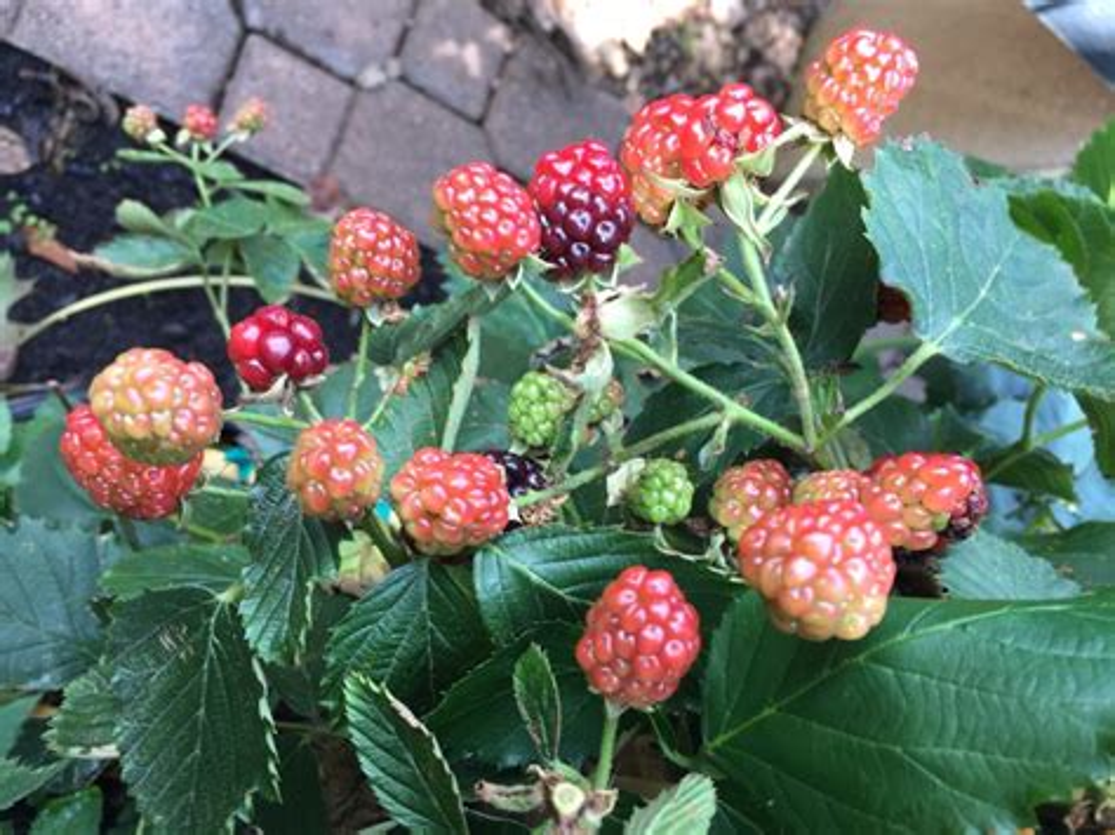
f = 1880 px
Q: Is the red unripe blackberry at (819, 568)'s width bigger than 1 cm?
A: Yes
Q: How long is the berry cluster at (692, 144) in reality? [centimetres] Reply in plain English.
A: 2.6 cm end to end.
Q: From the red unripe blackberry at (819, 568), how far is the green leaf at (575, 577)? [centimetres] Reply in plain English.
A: Approximately 6.4 cm.
